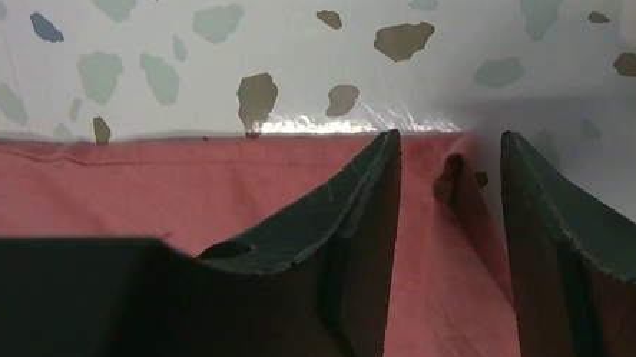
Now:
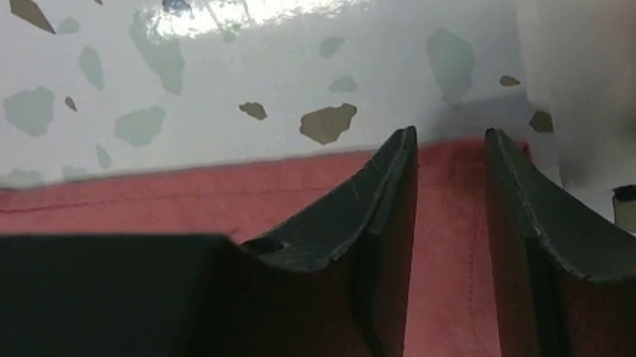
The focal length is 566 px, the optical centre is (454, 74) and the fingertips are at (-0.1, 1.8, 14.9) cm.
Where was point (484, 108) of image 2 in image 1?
[568, 43]
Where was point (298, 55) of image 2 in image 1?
out of view
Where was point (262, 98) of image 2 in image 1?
[340, 7]
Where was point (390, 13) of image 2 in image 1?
out of view
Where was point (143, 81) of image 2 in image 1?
out of view
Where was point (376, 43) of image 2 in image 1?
out of view
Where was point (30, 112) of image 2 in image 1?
out of view
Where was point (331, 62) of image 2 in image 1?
out of view
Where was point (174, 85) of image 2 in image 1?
out of view
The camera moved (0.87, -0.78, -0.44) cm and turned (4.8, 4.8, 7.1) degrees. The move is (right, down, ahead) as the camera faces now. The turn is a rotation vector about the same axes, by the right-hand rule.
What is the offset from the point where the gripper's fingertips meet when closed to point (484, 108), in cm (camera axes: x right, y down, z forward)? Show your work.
In image 1: (568, 43)
Lens distortion: small
Corrected for the turn = (568, 43) rotated by (-4.8, -4.8, -7.1) degrees = (518, 80)
Parallax in x = 518 - 484 = 34 px
Pixels from centre = 518 - 454 = 64 px
Depth = (focal length * move right - pixels from centre * move ahead) / parallax = (566 * 0.87 - 64 * (-0.44)) / 34 = (492.42 - (-28.16)) / 34 = 520.58 / 34 = 15.3 cm
Right of the camera = (x - centre x) * depth / focal length = (484 - 454) * 15.3 / 566 = 0.8 cm
Down from the camera = (y - centre y) * depth / focal length = (108 - 74) * 15.3 / 566 = 0.9 cm
From the fingertips = (right, down, depth) - fingertips = (0.8, 0.9, 15.3) - (-0.1, 1.8, 14.9) = (0.9, -0.9, 0.4) cm
Would the fingertips close on that exact spot? maybe
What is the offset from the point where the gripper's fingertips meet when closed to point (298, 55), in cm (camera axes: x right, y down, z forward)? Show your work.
In image 1: out of view, so can't triangulate
Depth by eye ~ 16.3 cm
Right of the camera = (x - centre x) * depth / focal length = (298 - 454) * 16.3 / 566 = -4.5 cm
Down from the camera = (y - centre y) * depth / focal length = (55 - 74) * 16.3 / 566 = -0.5 cm
From the fingertips = (right, down, depth) - fingertips = (-4.5, -0.5, 16.3) - (-0.1, 1.8, 14.9) = (-4.4, -2.3, 1.4) cm
Would the fingertips close on that exact spot? no
